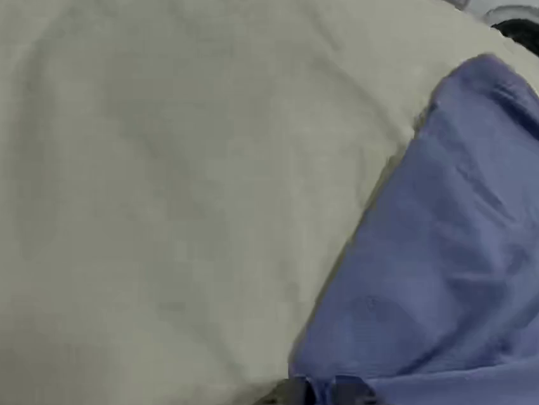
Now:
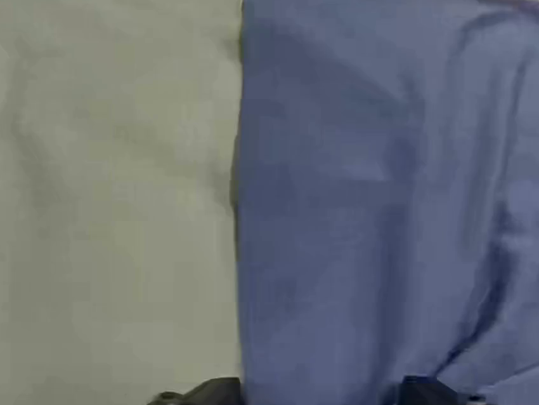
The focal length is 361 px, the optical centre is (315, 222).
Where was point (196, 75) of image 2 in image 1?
[253, 94]
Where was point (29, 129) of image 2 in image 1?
[53, 77]
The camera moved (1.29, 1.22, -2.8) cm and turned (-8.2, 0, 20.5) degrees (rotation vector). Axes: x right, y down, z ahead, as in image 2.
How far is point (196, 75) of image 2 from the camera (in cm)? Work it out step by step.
Match in image 1: (253, 94)
Lens distortion: too large to triangulate
Estimated depth ≈ 19.5 cm
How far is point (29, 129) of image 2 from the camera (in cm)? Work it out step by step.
Match in image 1: (53, 77)
Lens distortion: too large to triangulate
Estimated depth ≈ 15.7 cm
